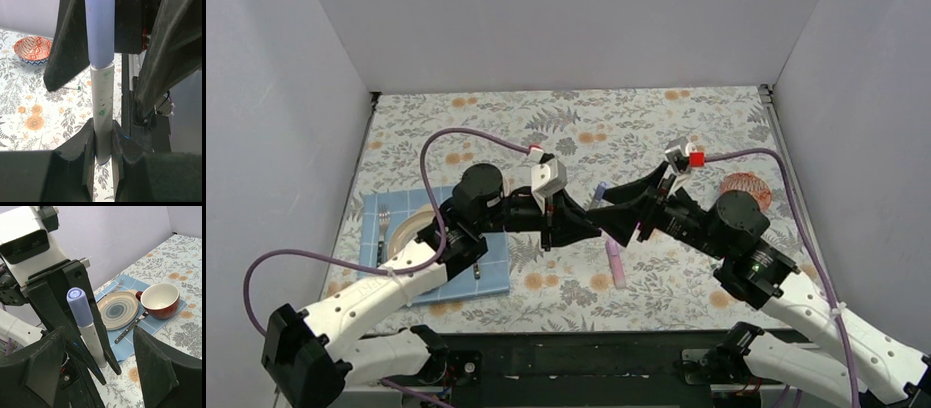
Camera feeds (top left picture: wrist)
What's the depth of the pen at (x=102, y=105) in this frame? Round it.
Maybe 9 centimeters.
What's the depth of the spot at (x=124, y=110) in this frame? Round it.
Maybe 51 centimeters.
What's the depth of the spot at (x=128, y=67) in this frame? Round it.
Maybe 64 centimeters.
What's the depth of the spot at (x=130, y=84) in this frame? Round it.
Maybe 59 centimeters.
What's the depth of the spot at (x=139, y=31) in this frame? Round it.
Maybe 14 centimeters.
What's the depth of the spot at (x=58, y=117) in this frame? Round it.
Maybe 46 centimeters.
